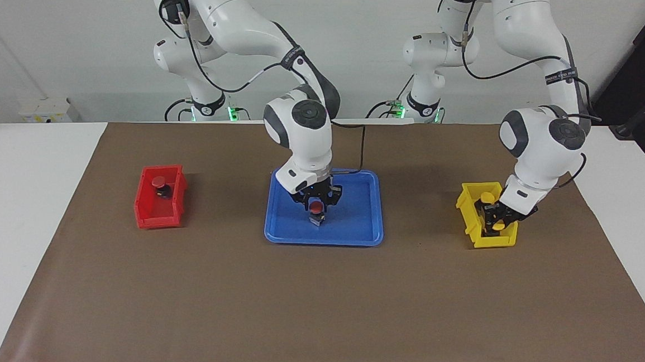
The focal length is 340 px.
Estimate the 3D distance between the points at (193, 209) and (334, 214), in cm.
42.1
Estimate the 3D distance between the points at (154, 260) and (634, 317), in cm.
125.1
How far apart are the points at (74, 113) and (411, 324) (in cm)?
204.6
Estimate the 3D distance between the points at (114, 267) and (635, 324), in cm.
134.7
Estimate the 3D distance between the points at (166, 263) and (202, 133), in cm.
48.8
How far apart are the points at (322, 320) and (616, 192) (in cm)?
103.3
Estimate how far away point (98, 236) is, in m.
0.967
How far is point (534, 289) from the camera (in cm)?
90.2
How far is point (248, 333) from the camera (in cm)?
82.6
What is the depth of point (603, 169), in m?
1.158
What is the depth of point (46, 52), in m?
1.636
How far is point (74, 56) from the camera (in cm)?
166.6
